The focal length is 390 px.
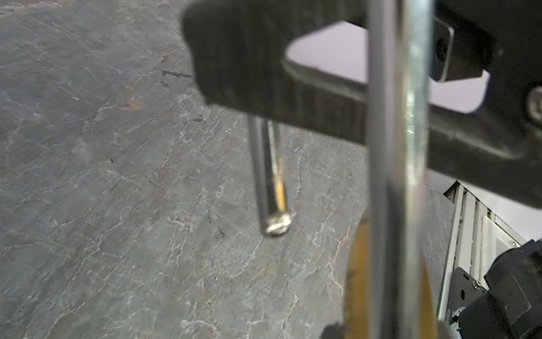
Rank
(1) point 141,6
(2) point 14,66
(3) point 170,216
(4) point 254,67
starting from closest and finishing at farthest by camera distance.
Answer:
(4) point 254,67, (3) point 170,216, (2) point 14,66, (1) point 141,6

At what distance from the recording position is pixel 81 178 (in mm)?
377

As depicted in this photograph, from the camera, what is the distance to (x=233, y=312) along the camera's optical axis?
0.353 meters

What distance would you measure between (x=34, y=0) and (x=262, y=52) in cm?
51.3

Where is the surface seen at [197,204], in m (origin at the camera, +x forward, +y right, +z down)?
(0.406, -0.063, 0.030)

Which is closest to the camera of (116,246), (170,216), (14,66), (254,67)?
(254,67)

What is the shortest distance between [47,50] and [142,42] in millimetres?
104

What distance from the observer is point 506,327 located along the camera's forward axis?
372 mm

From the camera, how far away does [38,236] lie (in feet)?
1.098

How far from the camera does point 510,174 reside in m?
0.069

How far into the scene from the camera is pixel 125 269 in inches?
13.48

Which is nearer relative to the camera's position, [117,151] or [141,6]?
[117,151]

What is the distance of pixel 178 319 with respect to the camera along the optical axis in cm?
33.4

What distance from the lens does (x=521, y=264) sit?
13.85 inches

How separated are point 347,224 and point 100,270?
0.254 metres

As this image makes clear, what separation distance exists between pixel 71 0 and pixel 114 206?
0.275 meters

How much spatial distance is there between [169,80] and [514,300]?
44.4cm

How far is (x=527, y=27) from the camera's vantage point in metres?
0.061

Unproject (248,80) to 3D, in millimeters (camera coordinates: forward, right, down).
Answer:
(65, -3, -14)

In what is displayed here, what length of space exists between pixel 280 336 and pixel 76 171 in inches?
8.42

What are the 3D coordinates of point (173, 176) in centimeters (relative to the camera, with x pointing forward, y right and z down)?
(41.6, -8.7, 0.4)

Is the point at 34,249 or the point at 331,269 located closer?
the point at 34,249

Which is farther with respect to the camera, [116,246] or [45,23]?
[45,23]
